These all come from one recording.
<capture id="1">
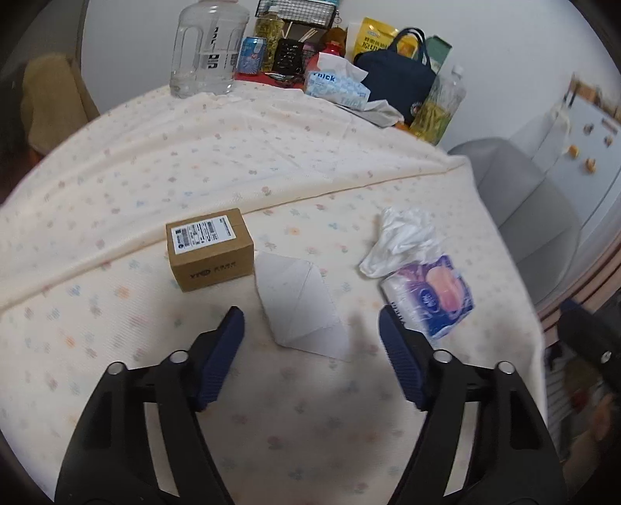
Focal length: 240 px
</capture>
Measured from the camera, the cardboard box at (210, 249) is 11 cm away.
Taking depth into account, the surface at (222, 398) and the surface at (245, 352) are 3 cm apart.
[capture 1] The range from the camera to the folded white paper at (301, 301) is 14 cm.
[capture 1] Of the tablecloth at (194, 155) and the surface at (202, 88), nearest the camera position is the tablecloth at (194, 155).
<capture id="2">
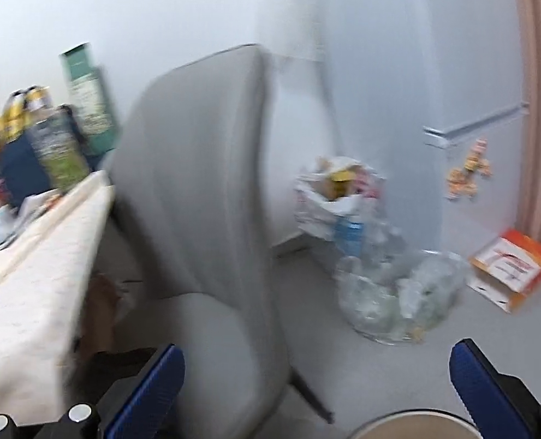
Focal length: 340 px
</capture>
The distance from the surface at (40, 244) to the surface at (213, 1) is 88 cm.
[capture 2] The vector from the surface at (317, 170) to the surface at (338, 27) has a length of 51 cm.
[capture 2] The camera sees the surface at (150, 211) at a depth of 66 cm.
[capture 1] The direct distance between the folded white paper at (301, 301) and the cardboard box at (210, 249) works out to 6 cm.
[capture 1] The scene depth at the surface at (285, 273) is 15 cm.
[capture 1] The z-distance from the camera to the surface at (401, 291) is 15 cm.
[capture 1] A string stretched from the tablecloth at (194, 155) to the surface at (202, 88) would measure 20 cm.
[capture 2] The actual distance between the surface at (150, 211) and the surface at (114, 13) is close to 70 cm.
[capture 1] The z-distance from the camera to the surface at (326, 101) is 42 cm.
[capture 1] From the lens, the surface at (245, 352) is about 11 cm away.
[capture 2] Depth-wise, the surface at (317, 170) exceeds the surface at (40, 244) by 72 cm.
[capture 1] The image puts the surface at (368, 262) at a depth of 16 cm.
